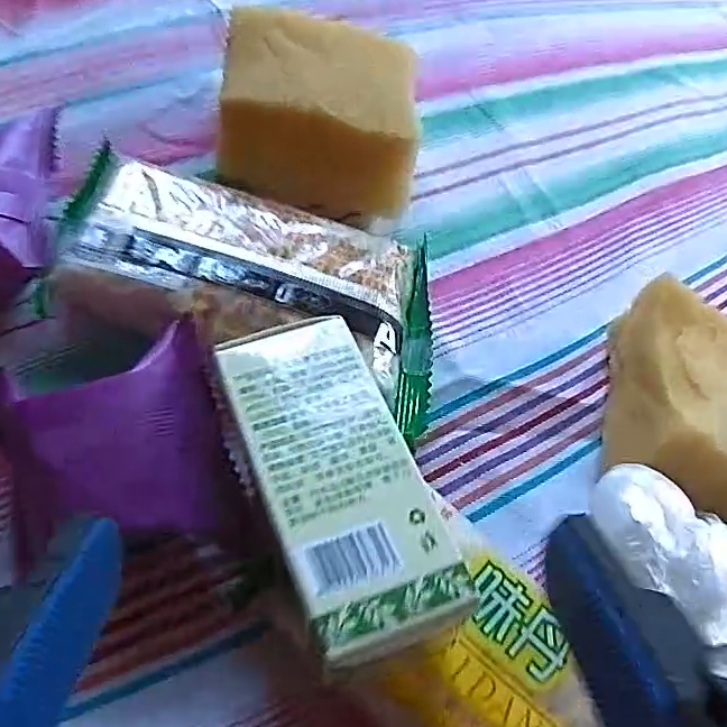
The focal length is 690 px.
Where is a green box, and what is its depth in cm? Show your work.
Location: (334, 479)
Opposite edges: (266, 514), (412, 458)
Apparent size = √((412 - 266)² + (514 - 458)²) = 156 px
Actual size ≈ 3.0 cm
Distance from the camera = focal length × actual size / apparent size = 690 × 3.0 / 156 = 13.3 cm
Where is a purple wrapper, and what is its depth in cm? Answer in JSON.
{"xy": [109, 445], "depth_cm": 13.7}
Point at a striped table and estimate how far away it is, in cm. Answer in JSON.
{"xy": [726, 132], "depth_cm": 29.5}
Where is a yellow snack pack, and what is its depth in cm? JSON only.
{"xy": [504, 716], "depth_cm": 13.5}
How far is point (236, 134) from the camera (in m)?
0.198
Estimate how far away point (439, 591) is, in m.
0.116
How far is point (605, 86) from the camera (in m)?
0.286
